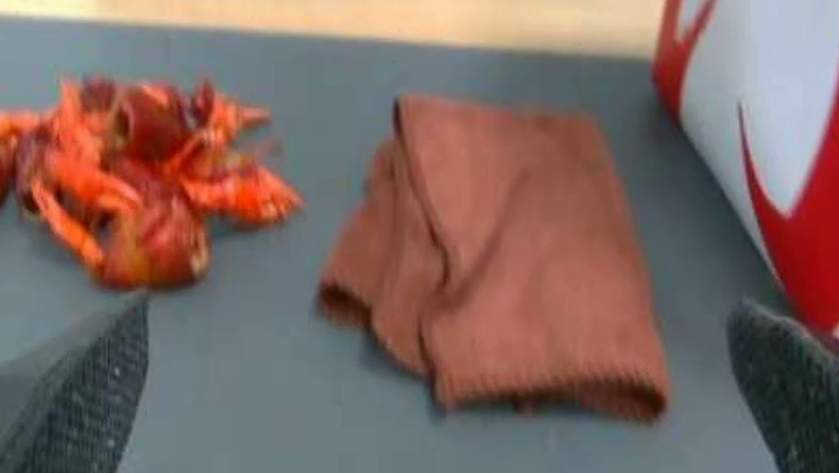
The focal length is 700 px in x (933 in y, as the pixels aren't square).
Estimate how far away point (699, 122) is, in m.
0.389
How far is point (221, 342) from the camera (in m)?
0.289
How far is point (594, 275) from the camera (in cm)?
28.9
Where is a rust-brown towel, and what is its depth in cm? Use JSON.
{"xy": [487, 260], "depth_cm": 28.9}
